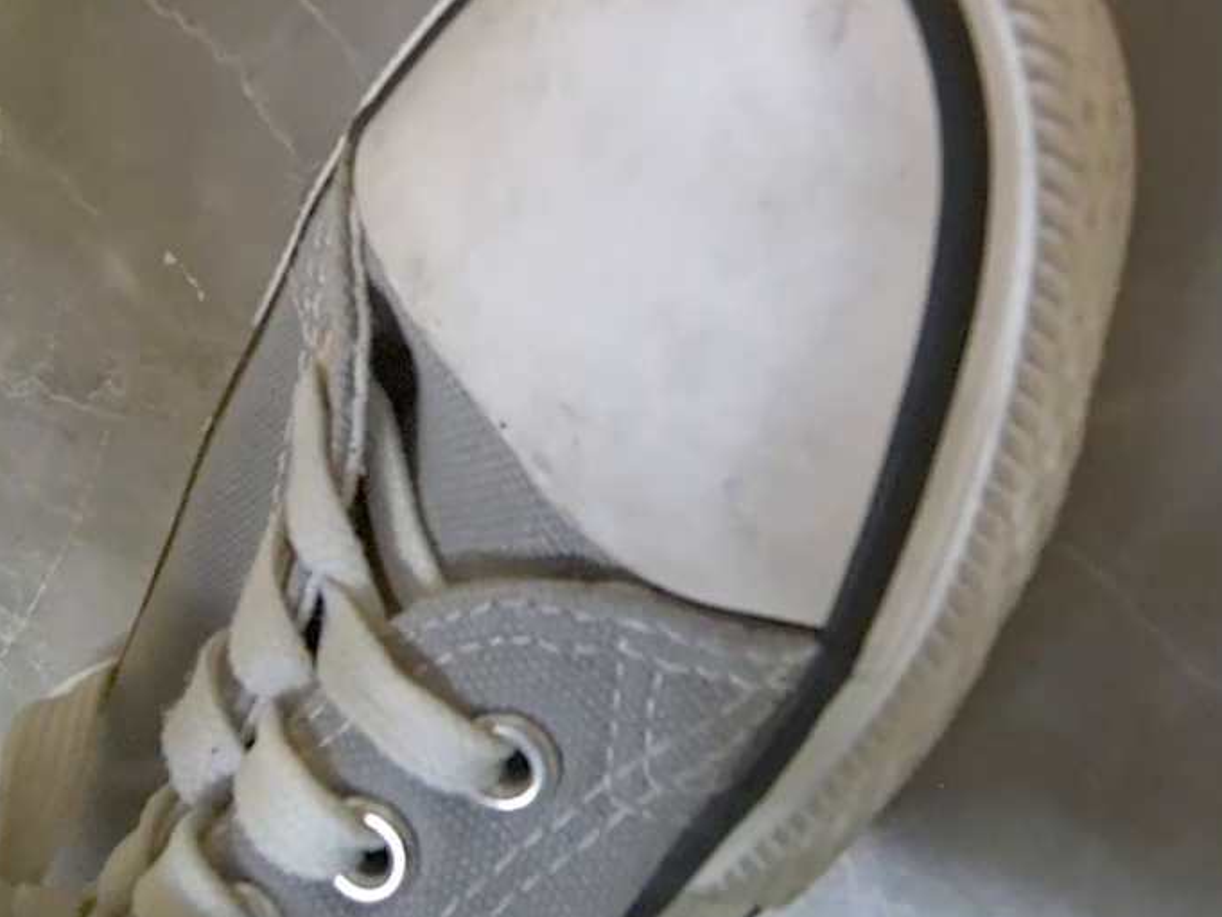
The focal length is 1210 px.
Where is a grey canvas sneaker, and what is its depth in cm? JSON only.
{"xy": [628, 480], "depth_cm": 10.2}
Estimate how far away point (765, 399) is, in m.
0.098
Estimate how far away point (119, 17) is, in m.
0.209
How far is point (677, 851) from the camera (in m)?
0.112
